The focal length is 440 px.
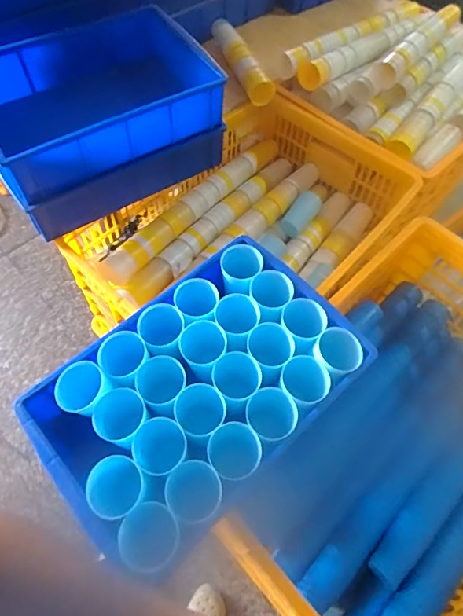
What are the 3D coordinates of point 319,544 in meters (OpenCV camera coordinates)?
(0.152, 0.401, 0.799)

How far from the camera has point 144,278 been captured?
0.870 meters

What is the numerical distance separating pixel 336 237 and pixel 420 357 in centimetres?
31.1

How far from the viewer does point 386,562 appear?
753 mm

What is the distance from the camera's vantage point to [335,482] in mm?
828

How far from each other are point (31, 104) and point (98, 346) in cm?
50.5

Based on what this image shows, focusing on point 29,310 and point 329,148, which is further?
point 29,310

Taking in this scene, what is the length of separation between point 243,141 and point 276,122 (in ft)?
0.302

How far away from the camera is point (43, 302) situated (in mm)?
1507

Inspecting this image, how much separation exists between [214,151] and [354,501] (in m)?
0.685

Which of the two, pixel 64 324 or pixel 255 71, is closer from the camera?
pixel 255 71

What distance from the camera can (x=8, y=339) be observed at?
1.442 meters

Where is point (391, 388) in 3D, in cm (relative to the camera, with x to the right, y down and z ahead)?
(31.6, 15.4, 87.9)

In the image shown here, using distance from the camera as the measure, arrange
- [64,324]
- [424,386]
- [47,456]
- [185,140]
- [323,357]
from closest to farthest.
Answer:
[47,456] < [323,357] < [185,140] < [424,386] < [64,324]

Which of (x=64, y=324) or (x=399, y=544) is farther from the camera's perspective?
(x=64, y=324)

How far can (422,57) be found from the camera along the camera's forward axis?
95.1 centimetres

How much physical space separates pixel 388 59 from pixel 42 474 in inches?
55.24

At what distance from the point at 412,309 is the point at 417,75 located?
548 mm

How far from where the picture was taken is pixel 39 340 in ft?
4.753

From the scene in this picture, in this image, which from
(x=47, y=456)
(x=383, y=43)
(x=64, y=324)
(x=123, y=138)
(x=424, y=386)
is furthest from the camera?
(x=64, y=324)

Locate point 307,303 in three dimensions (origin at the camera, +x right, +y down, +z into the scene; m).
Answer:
(0.108, -0.009, 0.618)

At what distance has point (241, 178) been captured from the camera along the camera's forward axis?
1.024 m

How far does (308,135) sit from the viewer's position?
3.304ft
